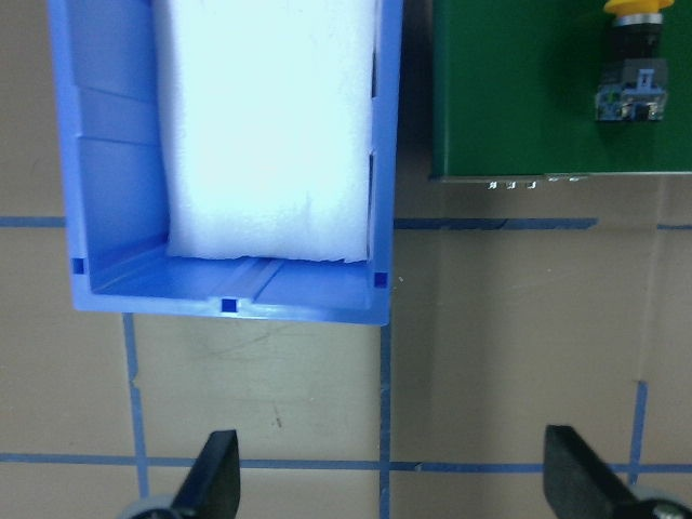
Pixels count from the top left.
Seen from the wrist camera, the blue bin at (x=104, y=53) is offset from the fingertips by 17cm left.
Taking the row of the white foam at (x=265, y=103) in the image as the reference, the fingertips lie below it.
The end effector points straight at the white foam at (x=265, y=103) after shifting 8cm left and 15cm up.
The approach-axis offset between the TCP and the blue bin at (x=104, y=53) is 18cm.
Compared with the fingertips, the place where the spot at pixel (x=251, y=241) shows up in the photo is higher.
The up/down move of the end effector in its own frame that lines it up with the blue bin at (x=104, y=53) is 17cm up.
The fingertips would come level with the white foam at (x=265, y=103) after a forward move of 25cm.
